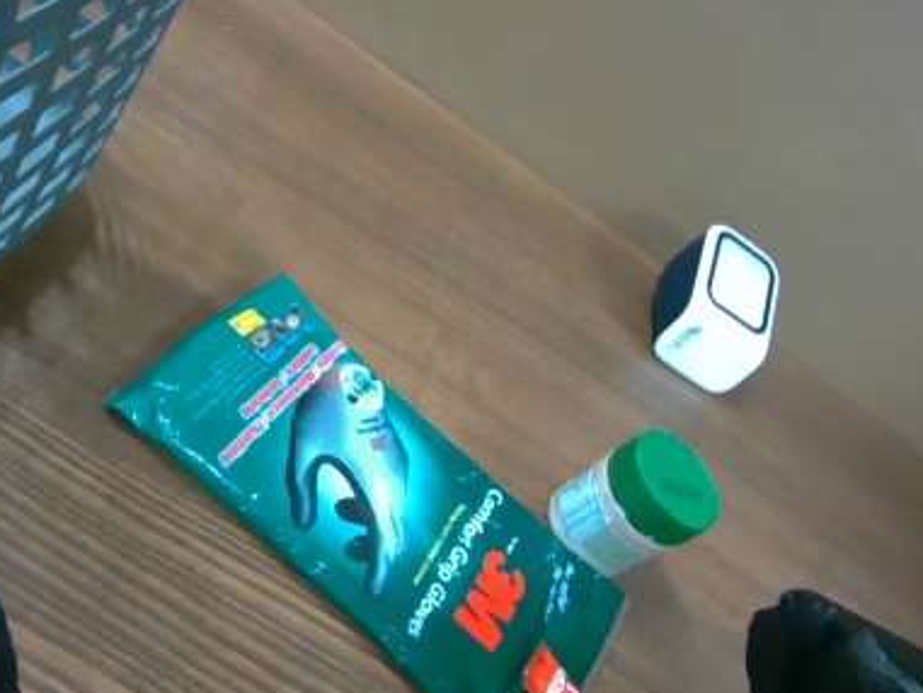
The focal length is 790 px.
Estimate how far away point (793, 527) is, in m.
0.65
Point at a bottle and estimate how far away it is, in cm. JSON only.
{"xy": [638, 505], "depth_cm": 44.4}
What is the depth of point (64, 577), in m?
0.33
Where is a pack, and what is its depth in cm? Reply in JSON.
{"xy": [454, 577], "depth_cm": 42.1}
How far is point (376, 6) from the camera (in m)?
0.70
